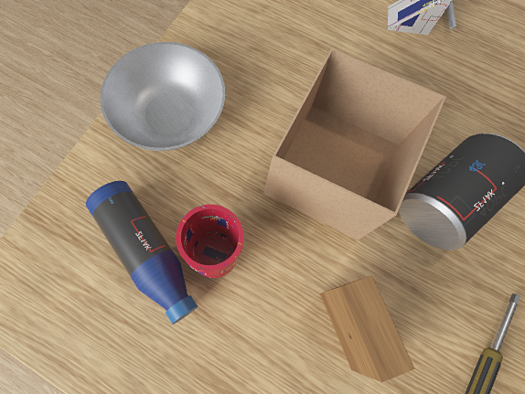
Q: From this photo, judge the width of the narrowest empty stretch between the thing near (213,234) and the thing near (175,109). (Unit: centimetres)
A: 8.5
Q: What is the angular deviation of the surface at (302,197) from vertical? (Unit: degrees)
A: 0
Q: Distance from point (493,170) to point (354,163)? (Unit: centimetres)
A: 13.4
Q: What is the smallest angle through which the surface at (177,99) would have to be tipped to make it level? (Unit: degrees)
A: 0
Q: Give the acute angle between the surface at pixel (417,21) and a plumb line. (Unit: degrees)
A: 0
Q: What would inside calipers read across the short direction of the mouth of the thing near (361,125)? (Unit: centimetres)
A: 11.4
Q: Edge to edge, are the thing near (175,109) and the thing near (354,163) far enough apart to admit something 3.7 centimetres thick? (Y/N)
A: Y.
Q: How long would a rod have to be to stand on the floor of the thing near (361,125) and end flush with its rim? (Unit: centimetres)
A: 9.5
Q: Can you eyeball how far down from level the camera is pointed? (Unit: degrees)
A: 70
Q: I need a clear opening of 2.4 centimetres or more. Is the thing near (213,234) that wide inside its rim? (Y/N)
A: Y.
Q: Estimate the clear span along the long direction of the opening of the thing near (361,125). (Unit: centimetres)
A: 12.8
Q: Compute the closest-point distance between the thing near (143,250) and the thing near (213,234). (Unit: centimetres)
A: 0.8
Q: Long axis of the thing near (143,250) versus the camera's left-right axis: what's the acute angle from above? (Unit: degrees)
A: 53
